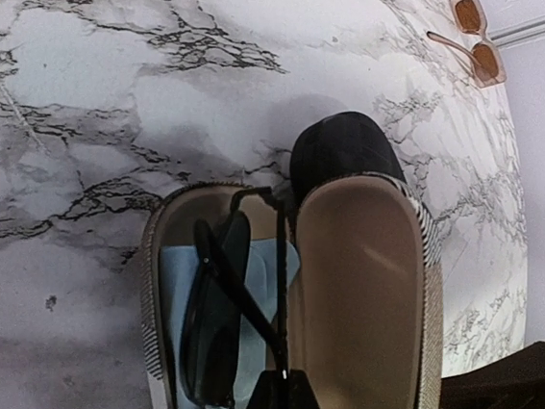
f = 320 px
Operator: Give me the depth of the black sunglasses at (211, 305). (Unit: millimeters)
Robot: 87 millimeters.
Operator: Estimate how far from the lens the tucked cloth at (175, 285) is. (Unit: millimeters)
Robot: 86 millimeters.
Operator: Depth of the open brown case at (360, 295) from the viewer in millimeters?
Robot: 91 millimeters.
Operator: The spot at (541, 179) — depth in millimeters?
Robot: 491 millimeters.
Operator: How far does the spot at (14, 268) lie from the point of view of this shot in millimeters?
Robot: 81 millimeters.
